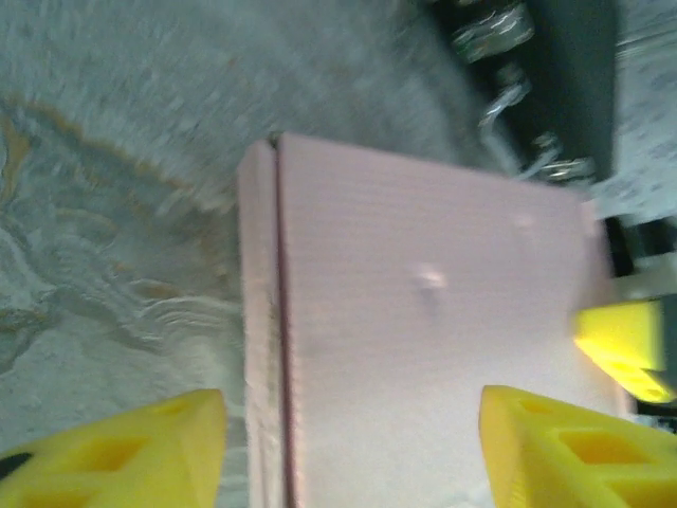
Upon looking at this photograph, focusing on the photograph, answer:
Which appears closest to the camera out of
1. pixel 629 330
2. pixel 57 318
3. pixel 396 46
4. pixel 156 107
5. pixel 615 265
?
pixel 57 318

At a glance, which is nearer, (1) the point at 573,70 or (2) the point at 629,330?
(2) the point at 629,330

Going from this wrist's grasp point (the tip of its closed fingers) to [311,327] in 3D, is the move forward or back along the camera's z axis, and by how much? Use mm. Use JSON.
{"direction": "forward", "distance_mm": 30}

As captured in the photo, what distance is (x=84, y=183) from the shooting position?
0.380 feet

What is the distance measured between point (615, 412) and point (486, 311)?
132mm

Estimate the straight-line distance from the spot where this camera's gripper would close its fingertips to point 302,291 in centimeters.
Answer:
4.0

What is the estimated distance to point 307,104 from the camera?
0.182m

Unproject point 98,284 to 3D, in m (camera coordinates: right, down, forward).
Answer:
(-0.071, 0.009, 0.119)

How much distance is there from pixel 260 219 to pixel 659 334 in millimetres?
200

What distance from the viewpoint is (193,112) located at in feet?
0.462

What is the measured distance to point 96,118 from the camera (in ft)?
0.388

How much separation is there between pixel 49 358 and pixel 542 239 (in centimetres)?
20.5

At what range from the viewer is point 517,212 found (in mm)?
195

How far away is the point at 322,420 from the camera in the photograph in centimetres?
12.1

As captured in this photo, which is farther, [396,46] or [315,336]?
[396,46]

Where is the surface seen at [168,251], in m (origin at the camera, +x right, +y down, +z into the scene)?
(-0.057, -0.001, 0.135)

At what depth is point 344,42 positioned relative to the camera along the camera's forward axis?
0.658 feet

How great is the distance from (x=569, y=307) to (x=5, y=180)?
238 millimetres

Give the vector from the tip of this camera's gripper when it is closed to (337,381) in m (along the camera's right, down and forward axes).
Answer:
(-0.003, 0.003, 0.033)

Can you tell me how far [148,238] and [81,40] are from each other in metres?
0.058

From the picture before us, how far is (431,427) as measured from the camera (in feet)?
0.482

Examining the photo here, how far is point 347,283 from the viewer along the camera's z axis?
0.132 m

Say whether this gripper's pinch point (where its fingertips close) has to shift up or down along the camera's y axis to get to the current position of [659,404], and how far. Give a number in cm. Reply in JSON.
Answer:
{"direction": "down", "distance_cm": 4.5}

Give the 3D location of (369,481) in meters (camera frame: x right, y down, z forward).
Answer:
(0.008, 0.071, 0.129)

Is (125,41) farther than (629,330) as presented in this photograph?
No

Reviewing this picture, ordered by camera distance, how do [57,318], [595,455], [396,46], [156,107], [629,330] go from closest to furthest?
[595,455], [57,318], [156,107], [629,330], [396,46]
